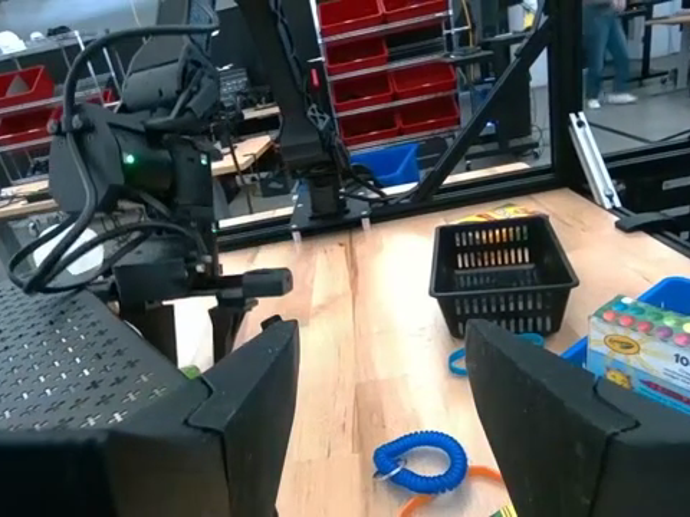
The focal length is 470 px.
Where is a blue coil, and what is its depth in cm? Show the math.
Pixel: (440, 483)
Edges: (374, 462), (466, 462)
Apparent size = 466 - 374 = 92 px
Real size ≈ 5.6 cm
Depth = focal length × real size / apparent size = 470 × 5.6 / 92 = 28.6 cm
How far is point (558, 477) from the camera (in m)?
0.069
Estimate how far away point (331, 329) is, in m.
0.464
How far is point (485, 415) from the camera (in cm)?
9.4
